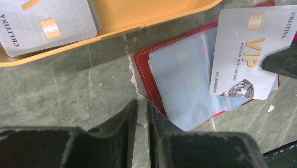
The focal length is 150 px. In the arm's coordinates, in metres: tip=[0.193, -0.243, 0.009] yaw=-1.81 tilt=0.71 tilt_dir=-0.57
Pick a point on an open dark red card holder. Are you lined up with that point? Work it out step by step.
Open dark red card holder: at (182, 80)
Spot straight below the gripper: (140, 101)
Gap right in the picture ≈ 0.040 m
Gap up in the picture ≈ 0.021 m
Picture right, in the arm's axes = (cos(yaw), sin(yaw)) = (cos(-1.81), sin(-1.81)) = (-0.237, -0.972)
Picture up, in the arm's axes = (-sin(yaw), cos(yaw)) = (0.972, -0.237)
Move = gap right * picture right + gap up * picture up = 0.040 * (-0.237, -0.972) + 0.021 * (0.972, -0.237) = (0.011, -0.044) m
New position = tip + move = (0.193, -0.243) + (0.011, -0.044) = (0.204, -0.287) m
Length of the move = sqrt(0.011^2 + (-0.044)^2) = 0.045 m
Lined up (within 0.02 m)? 0.045 >= 0.02, so no
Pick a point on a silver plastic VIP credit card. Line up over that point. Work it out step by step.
Silver plastic VIP credit card: at (245, 52)
Spot straight below the gripper: (140, 101)
Gap right in the picture ≈ 0.085 m
Gap up in the picture ≈ 0.049 m
Picture right, in the arm's axes = (cos(yaw), sin(yaw)) = (cos(-1.81), sin(-1.81)) = (-0.237, -0.972)
Picture up, in the arm's axes = (-sin(yaw), cos(yaw)) = (0.972, -0.237)
Move = gap right * picture right + gap up * picture up = 0.085 * (-0.237, -0.972) + 0.049 * (0.972, -0.237) = (0.027, -0.094) m
New position = tip + move = (0.193, -0.243) + (0.027, -0.094) = (0.220, -0.337) m
Length of the move = sqrt(0.027^2 + (-0.094)^2) = 0.098 m
Already lined up (within 0.02 m)? 0.098 >= 0.02, so no
